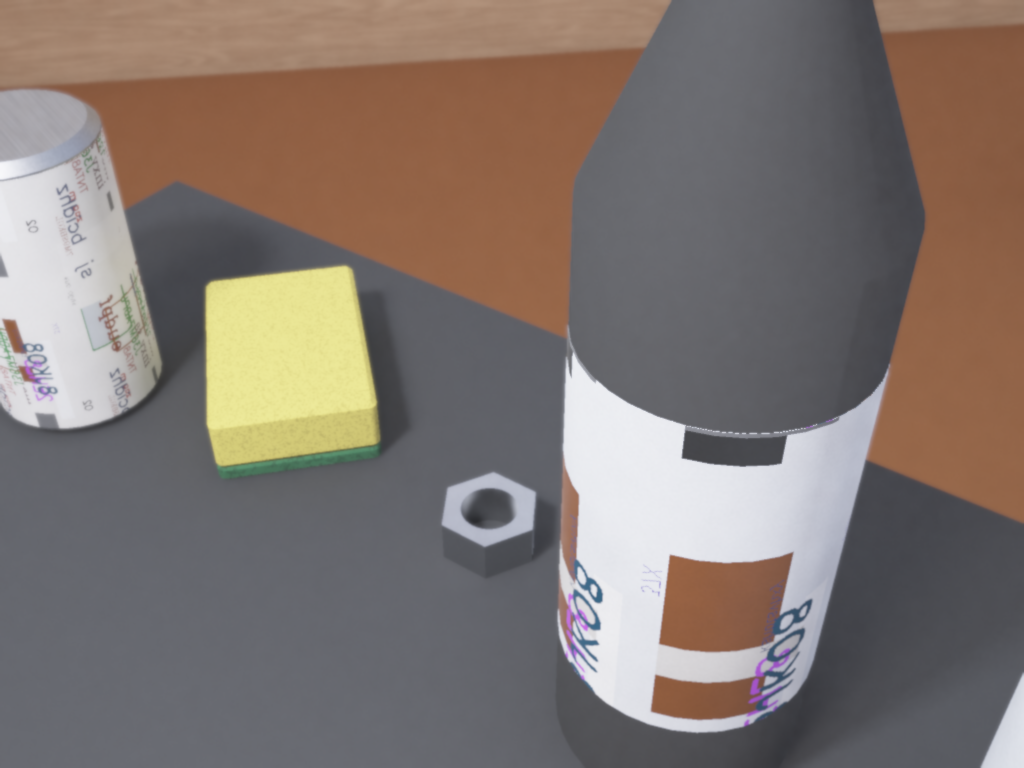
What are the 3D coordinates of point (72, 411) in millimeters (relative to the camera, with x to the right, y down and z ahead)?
(-175, 11, 464)

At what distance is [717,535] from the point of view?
269mm

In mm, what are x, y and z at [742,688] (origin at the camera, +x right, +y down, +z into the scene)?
(61, 81, 308)

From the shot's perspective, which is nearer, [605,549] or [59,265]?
[605,549]

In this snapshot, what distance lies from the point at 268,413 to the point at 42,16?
2.511 m

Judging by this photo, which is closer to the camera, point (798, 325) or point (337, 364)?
point (798, 325)

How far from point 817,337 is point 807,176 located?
0.034 metres

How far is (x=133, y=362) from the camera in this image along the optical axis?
0.471 metres

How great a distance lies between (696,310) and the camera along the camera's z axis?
0.232m

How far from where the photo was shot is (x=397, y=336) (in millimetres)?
523

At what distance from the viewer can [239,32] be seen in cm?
269.0

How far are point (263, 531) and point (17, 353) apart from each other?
0.118m

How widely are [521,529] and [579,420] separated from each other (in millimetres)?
138

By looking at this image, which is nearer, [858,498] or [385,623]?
[385,623]

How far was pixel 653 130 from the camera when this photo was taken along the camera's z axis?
229 millimetres

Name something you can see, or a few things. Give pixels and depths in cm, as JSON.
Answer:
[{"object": "nut", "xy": [486, 506], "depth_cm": 43.1}]

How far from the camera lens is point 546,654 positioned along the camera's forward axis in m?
0.388

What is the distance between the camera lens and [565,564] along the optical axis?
0.320 m
